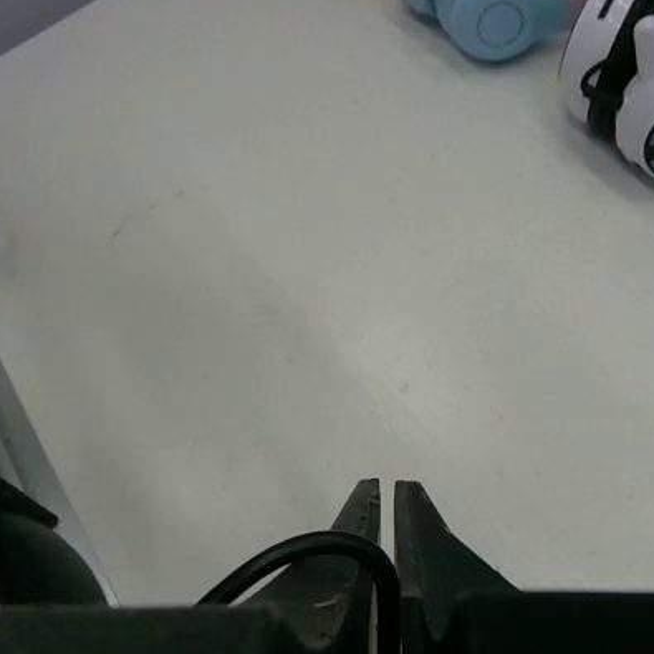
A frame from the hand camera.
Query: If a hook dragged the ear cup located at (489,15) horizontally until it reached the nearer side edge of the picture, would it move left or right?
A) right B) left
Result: A) right
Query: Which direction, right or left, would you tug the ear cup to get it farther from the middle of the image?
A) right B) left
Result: A) right
